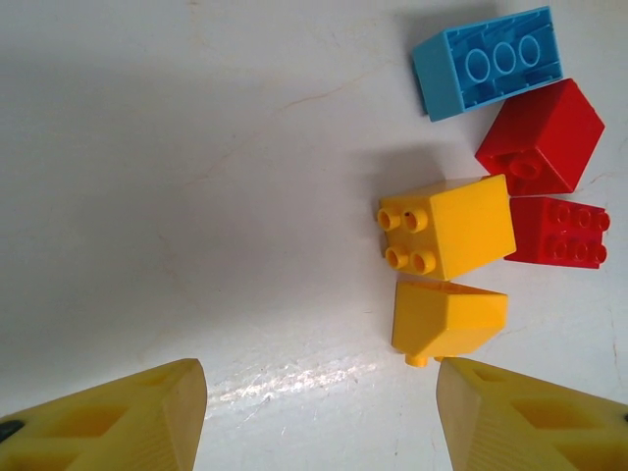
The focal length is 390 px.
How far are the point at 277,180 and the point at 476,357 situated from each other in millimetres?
133

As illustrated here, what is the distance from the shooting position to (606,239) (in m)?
0.230

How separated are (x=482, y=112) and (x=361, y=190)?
0.255 feet

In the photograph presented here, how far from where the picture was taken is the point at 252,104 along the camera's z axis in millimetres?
138

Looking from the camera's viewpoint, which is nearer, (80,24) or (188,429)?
(188,429)

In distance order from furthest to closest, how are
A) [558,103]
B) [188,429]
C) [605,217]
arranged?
1. [605,217]
2. [558,103]
3. [188,429]

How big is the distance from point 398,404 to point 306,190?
0.103 meters

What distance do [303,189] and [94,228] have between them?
7.2 cm

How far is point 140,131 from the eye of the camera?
12.3 centimetres

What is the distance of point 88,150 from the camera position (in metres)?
0.117

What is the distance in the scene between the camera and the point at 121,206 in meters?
0.121

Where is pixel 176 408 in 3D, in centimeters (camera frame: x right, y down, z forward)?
(-2.8, 3.5, 7.8)

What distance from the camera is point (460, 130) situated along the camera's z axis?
17.8cm

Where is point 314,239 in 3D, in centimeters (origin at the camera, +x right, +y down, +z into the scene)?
(0.0, 0.2, 15.0)

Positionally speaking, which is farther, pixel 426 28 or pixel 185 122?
pixel 426 28

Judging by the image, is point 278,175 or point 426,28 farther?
point 426,28

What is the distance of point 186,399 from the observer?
0.083 m

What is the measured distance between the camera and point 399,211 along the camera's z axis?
0.148m

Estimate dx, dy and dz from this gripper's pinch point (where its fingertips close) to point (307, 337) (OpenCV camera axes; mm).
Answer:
(-4, 5, 57)

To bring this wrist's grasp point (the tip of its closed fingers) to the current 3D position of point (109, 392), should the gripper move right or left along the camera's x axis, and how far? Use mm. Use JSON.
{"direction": "left", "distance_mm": 42}

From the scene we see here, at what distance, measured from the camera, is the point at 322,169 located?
5.90 inches

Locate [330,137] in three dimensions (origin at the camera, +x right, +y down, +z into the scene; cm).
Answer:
(0.6, -3.8, 15.1)

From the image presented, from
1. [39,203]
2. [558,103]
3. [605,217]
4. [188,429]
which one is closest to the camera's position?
[188,429]

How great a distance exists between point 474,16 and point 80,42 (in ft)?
0.542

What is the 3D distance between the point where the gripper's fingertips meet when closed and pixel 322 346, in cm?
6.1

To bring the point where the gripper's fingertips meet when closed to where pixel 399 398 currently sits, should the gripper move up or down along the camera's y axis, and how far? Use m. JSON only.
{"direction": "down", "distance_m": 0.038}

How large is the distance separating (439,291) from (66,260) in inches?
4.95
